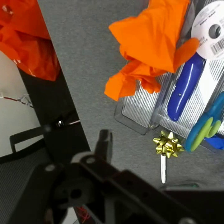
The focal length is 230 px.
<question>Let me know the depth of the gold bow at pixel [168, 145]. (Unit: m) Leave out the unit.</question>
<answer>0.489</answer>
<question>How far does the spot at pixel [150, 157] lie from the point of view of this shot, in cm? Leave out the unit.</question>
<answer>55.3</answer>
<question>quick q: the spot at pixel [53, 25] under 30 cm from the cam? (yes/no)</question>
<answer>no</answer>
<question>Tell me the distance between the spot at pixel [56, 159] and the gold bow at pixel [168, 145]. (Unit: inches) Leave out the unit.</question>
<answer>37.5</answer>
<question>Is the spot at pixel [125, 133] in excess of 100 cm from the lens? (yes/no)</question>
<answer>no</answer>
